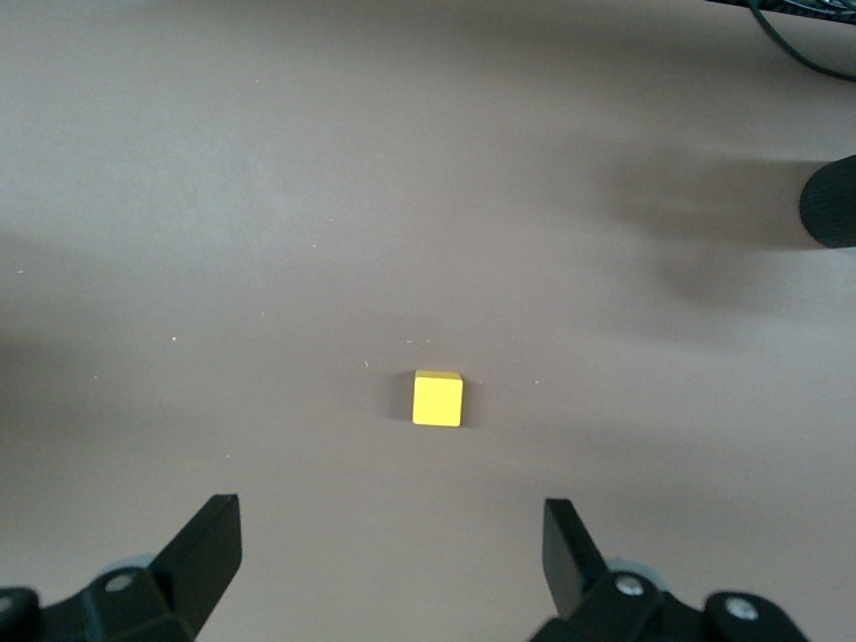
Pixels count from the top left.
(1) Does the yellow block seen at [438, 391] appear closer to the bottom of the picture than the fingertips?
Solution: no
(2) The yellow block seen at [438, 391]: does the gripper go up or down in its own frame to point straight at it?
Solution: down
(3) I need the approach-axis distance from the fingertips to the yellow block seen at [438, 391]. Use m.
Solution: roughly 0.373 meters
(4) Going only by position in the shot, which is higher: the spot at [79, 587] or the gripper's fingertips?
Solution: the gripper's fingertips
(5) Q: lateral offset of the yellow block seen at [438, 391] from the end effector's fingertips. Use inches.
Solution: right: 0.8 inches
